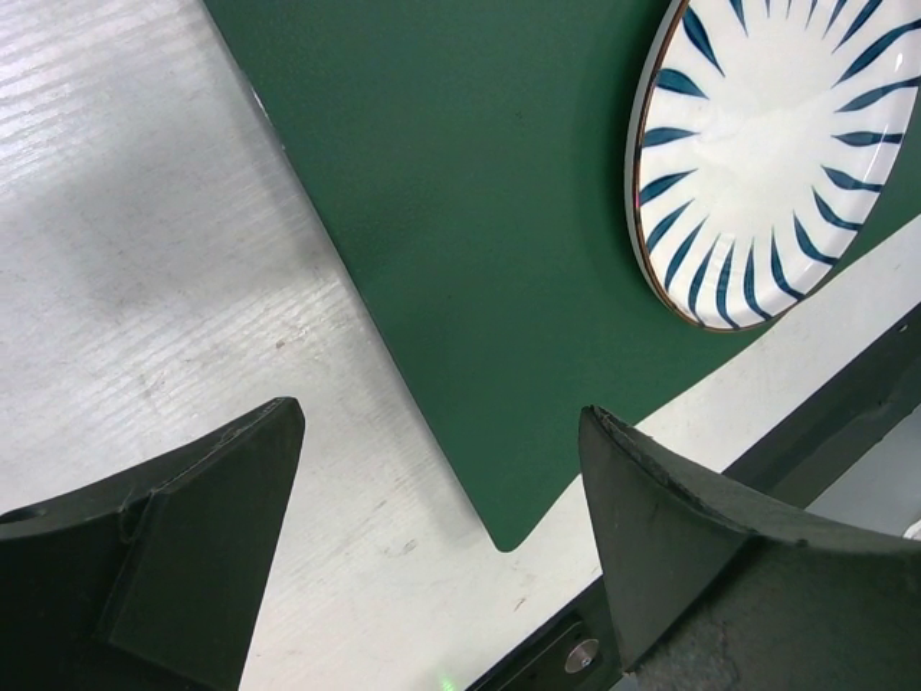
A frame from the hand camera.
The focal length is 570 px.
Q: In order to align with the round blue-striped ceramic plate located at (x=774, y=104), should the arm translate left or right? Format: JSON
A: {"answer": "right"}
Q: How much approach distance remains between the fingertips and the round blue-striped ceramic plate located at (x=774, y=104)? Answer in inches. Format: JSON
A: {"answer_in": 7.5}
